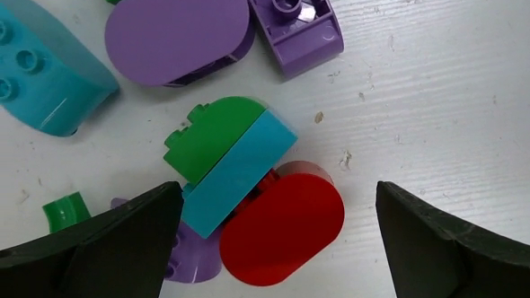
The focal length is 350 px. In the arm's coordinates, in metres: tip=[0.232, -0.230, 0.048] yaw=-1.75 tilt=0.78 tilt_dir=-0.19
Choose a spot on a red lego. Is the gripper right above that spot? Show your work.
Red lego: at (286, 232)
Where the gripper would land: (276, 185)
Gap right in the picture ≈ 0.004 m
Gap up in the picture ≈ -0.022 m
Picture right, in the arm's axes = (cos(yaw), sin(yaw)) = (cos(-1.75), sin(-1.75)) = (-0.178, -0.984)
Picture up, in the arm's axes = (-sin(yaw), cos(yaw)) = (0.984, -0.178)
Move = gap right · picture right + gap up · picture up = 0.004 · (-0.178, -0.984) + (-0.022) · (0.984, -0.178) = (-0.022, 0.000) m
New position = tip + move = (0.232, -0.230) + (-0.022, 0.000) = (0.210, -0.230) m
Length of the move = √((-0.022)² + 0.000²) = 0.022 m
Lined up (within 0.02 m)? 0.022 ≥ 0.02, so no
